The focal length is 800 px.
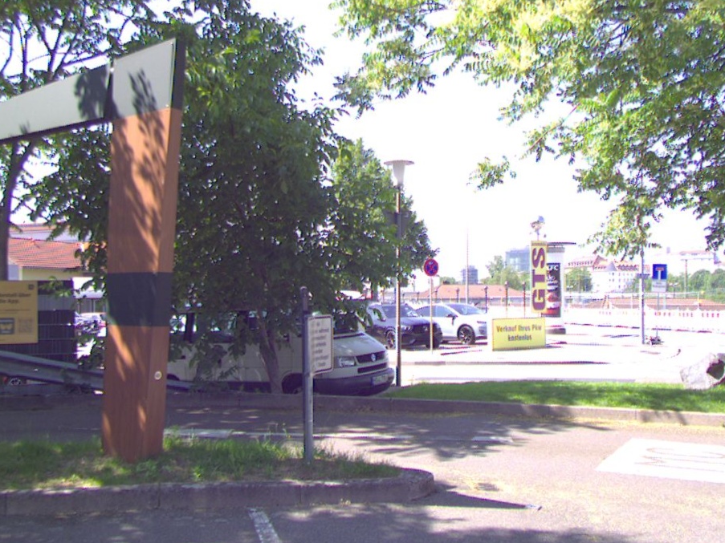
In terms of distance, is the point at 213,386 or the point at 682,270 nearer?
the point at 213,386

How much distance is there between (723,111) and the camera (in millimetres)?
11941

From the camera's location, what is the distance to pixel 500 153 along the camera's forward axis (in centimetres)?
1492

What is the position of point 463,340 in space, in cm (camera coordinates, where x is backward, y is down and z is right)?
(-3139, 263, 396)

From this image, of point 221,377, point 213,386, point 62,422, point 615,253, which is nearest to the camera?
point 62,422

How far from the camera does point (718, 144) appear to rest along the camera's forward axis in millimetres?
12663

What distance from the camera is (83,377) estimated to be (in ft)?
71.2

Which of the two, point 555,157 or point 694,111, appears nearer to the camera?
point 694,111

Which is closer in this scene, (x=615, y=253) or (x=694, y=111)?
(x=694, y=111)

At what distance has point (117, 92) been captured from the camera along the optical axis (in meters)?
6.37

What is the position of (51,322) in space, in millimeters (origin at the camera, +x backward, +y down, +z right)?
(-11067, 700, -4387)

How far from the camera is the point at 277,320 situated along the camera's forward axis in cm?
1081

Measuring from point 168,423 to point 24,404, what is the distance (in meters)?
2.38

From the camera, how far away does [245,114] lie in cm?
957

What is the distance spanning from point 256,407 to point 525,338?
19318mm

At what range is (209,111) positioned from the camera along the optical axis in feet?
28.3

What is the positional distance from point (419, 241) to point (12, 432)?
234 ft

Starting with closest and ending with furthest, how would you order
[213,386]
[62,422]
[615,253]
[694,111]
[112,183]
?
1. [112,183]
2. [62,422]
3. [213,386]
4. [694,111]
5. [615,253]

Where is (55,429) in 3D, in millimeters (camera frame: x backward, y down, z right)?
(-8500, 1655, -3330)

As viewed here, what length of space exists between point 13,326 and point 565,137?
990 centimetres

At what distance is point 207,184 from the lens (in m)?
11.5

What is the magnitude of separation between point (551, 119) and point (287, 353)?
249 inches

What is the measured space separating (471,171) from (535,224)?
15.4 m
